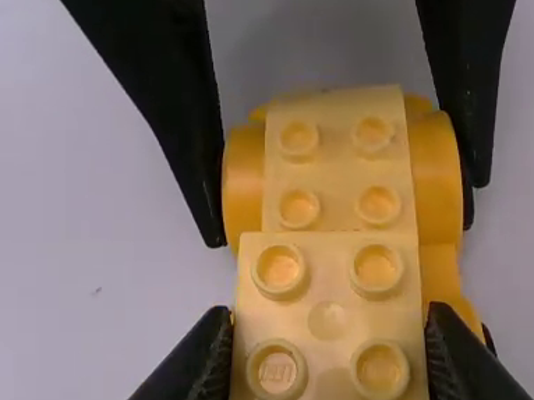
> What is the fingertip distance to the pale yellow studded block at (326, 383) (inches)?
Approx. 0.4 inches.
